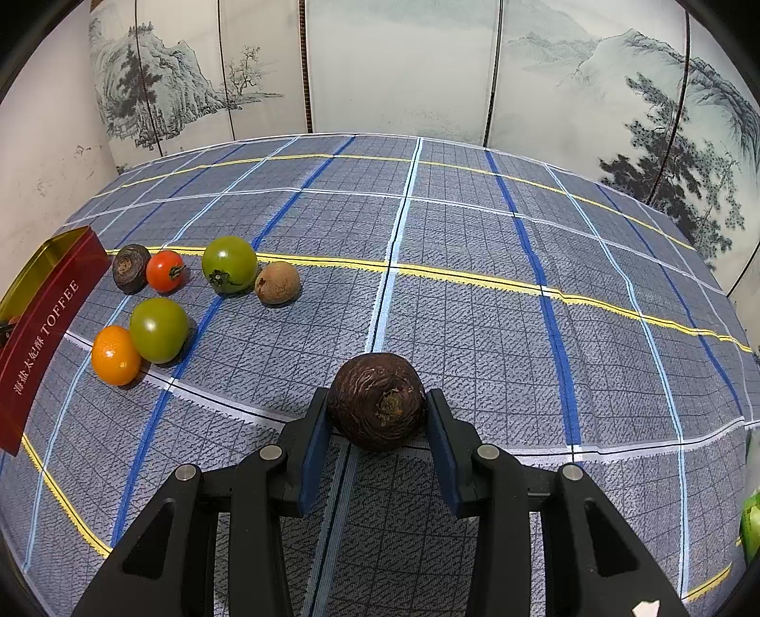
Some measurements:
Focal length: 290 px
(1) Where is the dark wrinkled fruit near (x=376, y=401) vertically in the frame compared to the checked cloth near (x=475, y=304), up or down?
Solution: Down
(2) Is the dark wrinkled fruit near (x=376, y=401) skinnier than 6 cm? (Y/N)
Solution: Y
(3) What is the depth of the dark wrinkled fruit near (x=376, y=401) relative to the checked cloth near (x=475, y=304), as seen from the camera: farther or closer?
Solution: Closer
